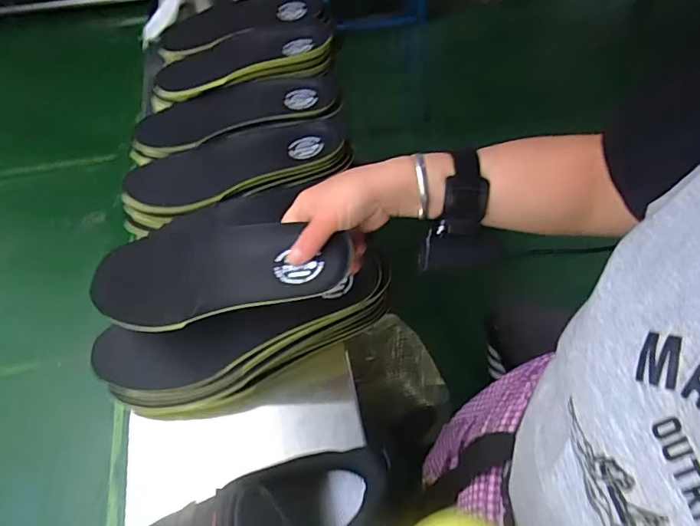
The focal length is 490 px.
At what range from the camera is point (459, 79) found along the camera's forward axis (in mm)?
1817

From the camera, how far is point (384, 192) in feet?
1.32

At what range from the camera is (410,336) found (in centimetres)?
118.0

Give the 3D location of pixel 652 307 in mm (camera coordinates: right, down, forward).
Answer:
(138, 20, 224)

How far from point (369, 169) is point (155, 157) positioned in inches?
15.08

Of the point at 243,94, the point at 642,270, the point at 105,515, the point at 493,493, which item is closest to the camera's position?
the point at 642,270

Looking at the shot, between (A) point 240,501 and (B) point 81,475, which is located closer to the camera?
(A) point 240,501

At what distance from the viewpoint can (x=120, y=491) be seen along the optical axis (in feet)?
1.61

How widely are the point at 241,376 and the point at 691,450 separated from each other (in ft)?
1.25

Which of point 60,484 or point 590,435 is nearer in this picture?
point 590,435

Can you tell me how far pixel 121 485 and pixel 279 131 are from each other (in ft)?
1.43

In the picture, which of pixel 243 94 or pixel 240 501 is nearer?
pixel 240 501

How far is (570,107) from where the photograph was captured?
195.1 cm

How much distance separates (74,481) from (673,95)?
2.25 meters

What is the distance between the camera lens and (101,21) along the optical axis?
91.8 cm

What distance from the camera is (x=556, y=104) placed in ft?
6.37

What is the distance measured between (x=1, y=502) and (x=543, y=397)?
20.53 inches

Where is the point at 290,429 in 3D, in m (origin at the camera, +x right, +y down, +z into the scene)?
(-0.061, 0.171, 0.504)

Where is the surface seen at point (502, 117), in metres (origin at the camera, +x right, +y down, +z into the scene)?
(0.586, -0.556, 1.881)

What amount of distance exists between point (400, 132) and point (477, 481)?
1.44 meters

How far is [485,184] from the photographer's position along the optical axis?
0.40m

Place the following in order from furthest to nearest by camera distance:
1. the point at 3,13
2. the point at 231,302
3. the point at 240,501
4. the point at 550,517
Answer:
the point at 3,13 → the point at 231,302 → the point at 240,501 → the point at 550,517

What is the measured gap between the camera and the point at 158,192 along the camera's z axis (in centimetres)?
60.9
